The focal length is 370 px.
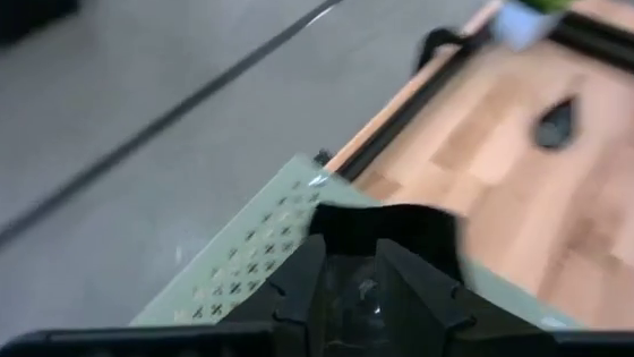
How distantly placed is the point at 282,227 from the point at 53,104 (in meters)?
1.959

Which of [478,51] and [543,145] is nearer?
[543,145]

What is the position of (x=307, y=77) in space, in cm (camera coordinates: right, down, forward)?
(-4.6, -48.3, 178.0)

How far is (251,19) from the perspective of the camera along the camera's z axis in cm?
209.5

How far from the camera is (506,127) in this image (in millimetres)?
494

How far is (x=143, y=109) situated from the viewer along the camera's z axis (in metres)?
1.704

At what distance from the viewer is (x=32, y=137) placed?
1.618 metres

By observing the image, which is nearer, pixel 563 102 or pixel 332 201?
pixel 332 201

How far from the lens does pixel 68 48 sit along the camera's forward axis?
1.975 m

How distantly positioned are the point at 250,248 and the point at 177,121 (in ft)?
5.057

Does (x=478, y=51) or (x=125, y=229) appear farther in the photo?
(x=125, y=229)

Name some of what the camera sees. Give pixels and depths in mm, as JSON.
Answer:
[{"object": "square plate", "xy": [403, 234], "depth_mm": 209}]

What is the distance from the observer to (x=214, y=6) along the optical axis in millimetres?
2197

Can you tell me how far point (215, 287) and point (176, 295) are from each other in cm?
2.4

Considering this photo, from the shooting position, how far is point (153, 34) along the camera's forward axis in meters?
2.047

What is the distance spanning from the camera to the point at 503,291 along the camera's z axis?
0.217m

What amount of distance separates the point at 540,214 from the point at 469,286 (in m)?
0.259

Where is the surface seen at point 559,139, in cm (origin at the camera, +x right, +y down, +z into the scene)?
(31.5, -5.0, 46.9)
